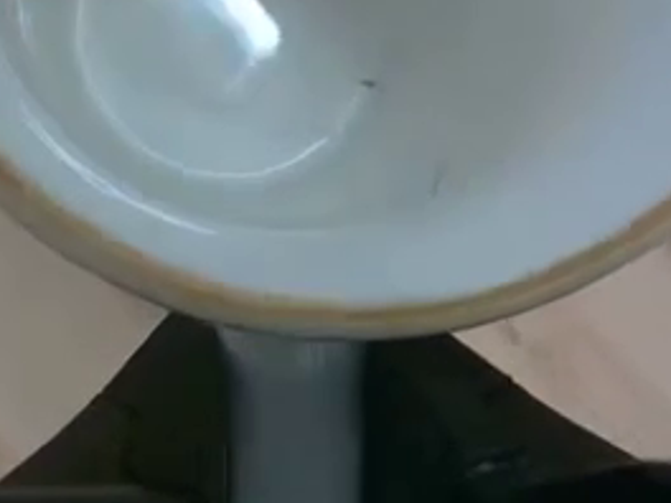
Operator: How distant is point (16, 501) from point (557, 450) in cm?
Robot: about 5 cm
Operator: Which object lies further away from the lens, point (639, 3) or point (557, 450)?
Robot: point (639, 3)
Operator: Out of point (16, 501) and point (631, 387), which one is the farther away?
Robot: point (631, 387)
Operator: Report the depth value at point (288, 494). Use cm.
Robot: about 9 cm
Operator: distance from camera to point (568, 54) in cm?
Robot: about 10 cm
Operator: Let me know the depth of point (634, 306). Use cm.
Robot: about 23 cm
